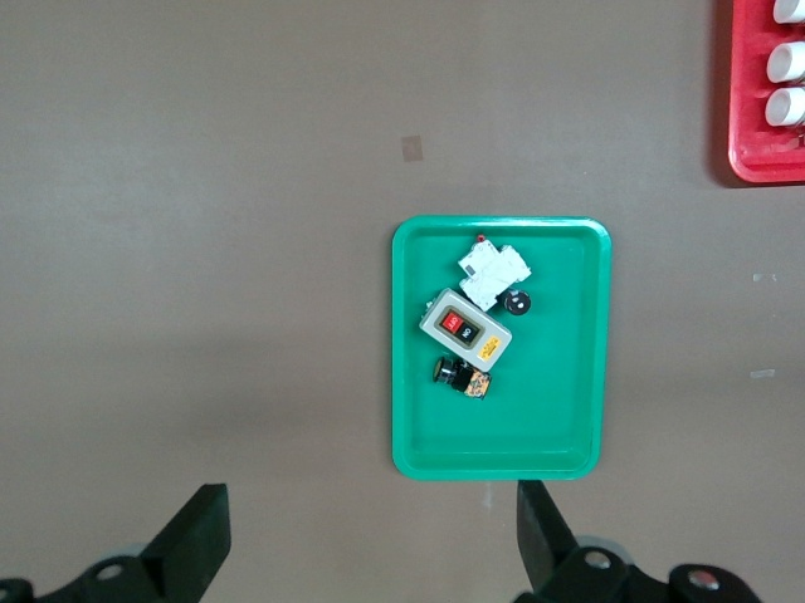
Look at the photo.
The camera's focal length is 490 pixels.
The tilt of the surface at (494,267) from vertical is 88 degrees.
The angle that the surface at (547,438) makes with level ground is 1 degree.
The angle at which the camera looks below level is 83 degrees.
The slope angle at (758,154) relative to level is 6 degrees.
